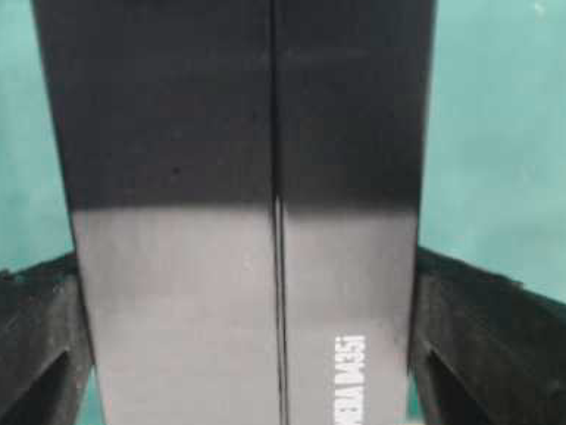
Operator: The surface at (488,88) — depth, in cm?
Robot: Somewhere near 41.2 centimetres.
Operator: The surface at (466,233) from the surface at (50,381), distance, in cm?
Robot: ~33.0 centimetres
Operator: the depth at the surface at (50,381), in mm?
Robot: The depth is 140 millimetres.
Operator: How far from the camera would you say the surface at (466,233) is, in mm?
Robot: Its depth is about 446 millimetres.
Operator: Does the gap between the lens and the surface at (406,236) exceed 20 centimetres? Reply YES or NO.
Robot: NO
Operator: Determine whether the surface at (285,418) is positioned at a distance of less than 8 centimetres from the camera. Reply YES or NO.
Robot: NO
